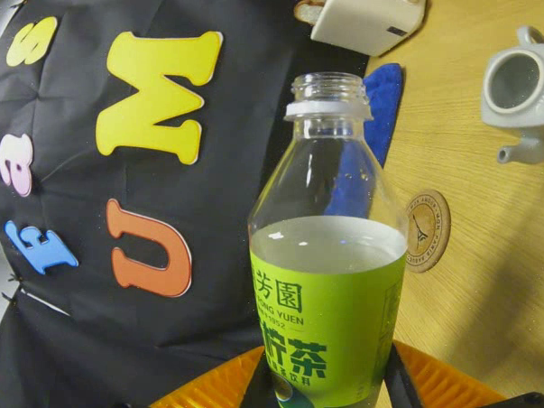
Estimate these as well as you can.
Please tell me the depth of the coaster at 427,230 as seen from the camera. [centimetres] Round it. approx. 26 cm
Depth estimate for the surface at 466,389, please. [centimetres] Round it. approx. 7 cm
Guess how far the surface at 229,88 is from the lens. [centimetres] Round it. approx. 56 cm
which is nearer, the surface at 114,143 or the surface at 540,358 the surface at 540,358
